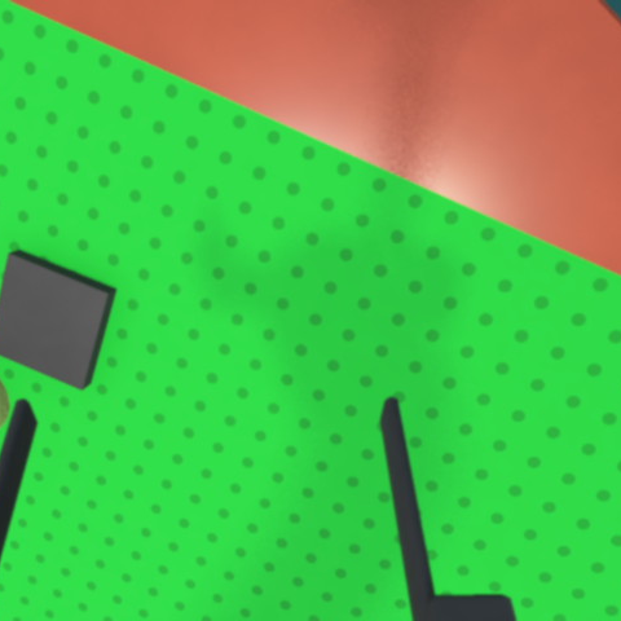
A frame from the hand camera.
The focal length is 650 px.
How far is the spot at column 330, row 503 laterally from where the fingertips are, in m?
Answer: 0.046 m to the right
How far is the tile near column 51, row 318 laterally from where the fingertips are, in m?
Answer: 0.091 m to the left
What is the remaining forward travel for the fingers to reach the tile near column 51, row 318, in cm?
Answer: 13.5 cm
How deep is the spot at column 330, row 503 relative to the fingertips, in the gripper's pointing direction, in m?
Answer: 0.070 m
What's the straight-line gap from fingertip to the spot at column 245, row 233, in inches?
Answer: 6.4 in
